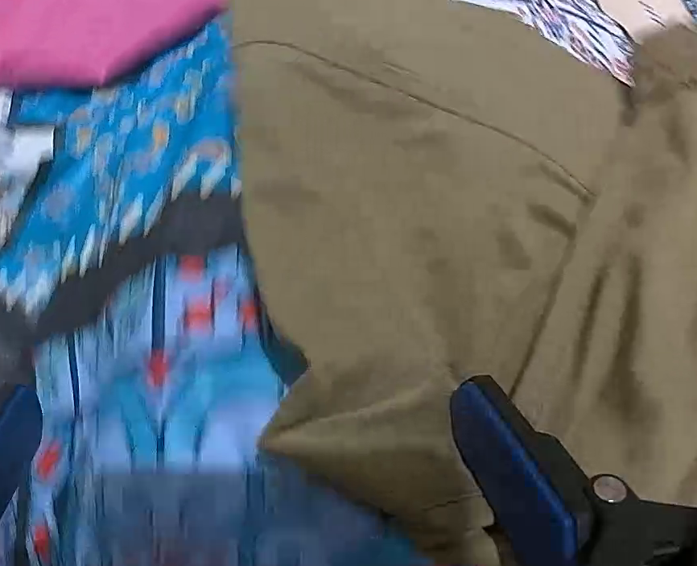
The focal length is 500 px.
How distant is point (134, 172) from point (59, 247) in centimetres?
5.1

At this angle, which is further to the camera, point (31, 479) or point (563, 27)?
point (563, 27)

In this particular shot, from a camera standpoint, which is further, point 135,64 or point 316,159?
point 135,64

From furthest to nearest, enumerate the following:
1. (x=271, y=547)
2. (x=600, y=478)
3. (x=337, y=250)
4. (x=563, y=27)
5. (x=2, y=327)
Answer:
(x=563, y=27)
(x=2, y=327)
(x=337, y=250)
(x=271, y=547)
(x=600, y=478)

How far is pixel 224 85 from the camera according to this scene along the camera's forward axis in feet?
0.599

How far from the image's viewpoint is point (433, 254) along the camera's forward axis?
131 millimetres

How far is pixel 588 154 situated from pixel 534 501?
0.399 ft

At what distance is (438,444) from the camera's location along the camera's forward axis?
0.350 feet

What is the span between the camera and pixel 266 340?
0.123 m

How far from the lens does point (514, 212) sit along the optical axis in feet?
0.451

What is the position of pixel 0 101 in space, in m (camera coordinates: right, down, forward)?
(-0.205, -0.109, 0.228)

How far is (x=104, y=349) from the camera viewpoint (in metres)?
0.147

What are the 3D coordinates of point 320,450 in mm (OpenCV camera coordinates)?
(-5, 38, 108)

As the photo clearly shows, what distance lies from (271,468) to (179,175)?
0.335 ft

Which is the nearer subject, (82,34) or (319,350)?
(319,350)

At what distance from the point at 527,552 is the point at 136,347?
0.110 m

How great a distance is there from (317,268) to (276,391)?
3.3cm

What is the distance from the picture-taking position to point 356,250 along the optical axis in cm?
12.9

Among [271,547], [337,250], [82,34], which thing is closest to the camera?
[271,547]

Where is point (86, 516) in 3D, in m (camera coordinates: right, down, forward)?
(-0.068, 0.066, 0.111)

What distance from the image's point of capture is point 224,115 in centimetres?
17.1

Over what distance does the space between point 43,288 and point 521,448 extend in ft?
0.622

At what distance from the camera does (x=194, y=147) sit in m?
0.165
